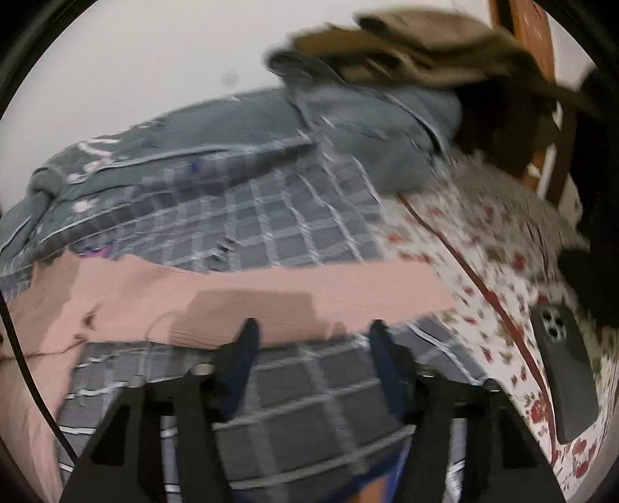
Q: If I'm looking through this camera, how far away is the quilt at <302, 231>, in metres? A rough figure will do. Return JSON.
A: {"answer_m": 0.27}
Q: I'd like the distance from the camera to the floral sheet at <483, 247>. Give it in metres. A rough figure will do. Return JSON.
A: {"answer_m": 0.26}
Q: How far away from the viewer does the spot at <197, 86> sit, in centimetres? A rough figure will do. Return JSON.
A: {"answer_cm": 49}
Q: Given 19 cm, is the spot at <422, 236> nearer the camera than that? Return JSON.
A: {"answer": false}
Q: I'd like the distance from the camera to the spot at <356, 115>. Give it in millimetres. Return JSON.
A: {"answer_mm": 310}
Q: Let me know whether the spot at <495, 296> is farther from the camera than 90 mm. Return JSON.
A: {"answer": true}
